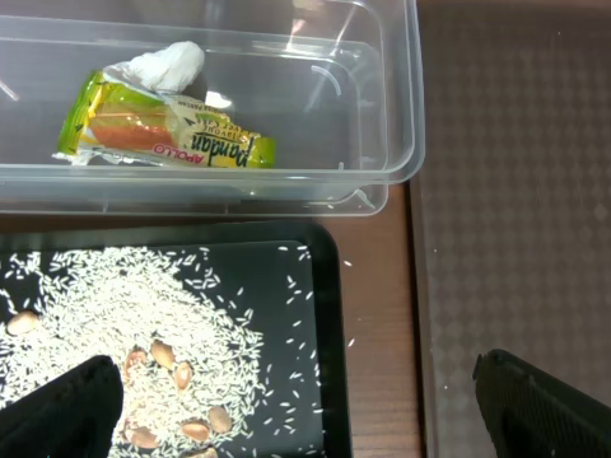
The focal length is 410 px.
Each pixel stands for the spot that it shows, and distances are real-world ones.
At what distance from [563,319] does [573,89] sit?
0.656 ft

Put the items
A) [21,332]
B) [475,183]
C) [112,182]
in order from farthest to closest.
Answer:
[475,183] > [21,332] > [112,182]

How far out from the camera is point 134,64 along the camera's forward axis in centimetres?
27.8

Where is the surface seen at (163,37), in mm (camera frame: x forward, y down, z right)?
(304, -143, -106)

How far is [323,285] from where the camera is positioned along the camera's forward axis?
0.990ft

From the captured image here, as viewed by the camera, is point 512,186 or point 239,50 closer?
point 239,50

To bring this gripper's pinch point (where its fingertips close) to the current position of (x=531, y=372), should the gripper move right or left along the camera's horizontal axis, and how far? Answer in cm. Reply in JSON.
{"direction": "right", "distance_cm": 4.6}

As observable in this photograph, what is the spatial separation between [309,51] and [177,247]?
18.2cm

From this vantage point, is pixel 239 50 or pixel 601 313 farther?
pixel 601 313

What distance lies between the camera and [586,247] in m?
0.348

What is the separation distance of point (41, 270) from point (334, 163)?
0.721ft

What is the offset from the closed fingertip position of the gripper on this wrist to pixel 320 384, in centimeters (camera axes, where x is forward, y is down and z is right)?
(20.1, 7.8, 1.4)

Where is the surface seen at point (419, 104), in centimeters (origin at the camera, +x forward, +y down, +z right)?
(22.4, -6.7, 6.1)

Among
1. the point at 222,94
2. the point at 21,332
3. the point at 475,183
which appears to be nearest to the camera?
the point at 21,332

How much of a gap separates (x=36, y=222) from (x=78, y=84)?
0.340 feet

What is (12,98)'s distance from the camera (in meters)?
0.286

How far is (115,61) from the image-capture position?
0.986 feet

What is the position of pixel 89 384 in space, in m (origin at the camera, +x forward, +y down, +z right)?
(0.080, 0.031, -0.043)

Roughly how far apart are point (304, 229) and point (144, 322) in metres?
0.128

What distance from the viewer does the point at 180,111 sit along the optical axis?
10.78 inches

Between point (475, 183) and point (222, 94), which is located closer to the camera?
point (222, 94)

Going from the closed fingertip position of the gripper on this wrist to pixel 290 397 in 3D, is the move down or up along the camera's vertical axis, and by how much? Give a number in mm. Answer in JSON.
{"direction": "down", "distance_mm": 85}

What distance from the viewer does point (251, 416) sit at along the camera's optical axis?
28.4 cm

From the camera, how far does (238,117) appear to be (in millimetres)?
311

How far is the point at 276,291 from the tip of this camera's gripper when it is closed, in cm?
20.5

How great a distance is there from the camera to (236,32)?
30.9cm

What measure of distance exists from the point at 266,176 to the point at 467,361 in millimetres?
220
